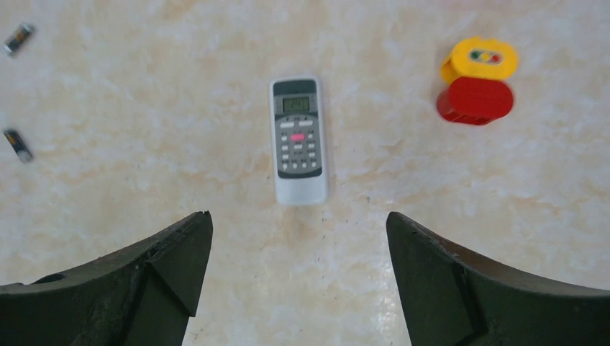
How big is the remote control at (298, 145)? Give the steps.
Real size ≈ 13.3 cm
Opposite edges: (294, 77), (303, 205)
Size in the image = √((303 − 294)² + (205 − 77)²) = 128 px
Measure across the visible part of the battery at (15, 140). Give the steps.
Real size ≈ 4.3 cm
Opposite edges: (8, 129), (29, 161)
Size in the image = √((29 − 8)² + (161 − 129)²) = 38 px
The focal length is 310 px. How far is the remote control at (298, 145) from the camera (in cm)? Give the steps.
Distance from the camera = focal length × real size / size in the image = 310 × 13.3 / 128 = 32.2 cm
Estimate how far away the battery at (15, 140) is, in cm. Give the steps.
Distance from the camera = focal length × real size / size in the image = 310 × 4.3 / 38 = 35.1 cm
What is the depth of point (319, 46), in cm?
34.3
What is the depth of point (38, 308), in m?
0.05
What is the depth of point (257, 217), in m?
0.33
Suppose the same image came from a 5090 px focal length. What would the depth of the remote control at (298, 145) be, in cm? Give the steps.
Distance from the camera = focal length × real size / size in the image = 5090 × 13.3 / 128 = 528.9 cm
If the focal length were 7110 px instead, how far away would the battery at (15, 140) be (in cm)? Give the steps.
Distance from the camera = focal length × real size / size in the image = 7110 × 4.3 / 38 = 804.6 cm
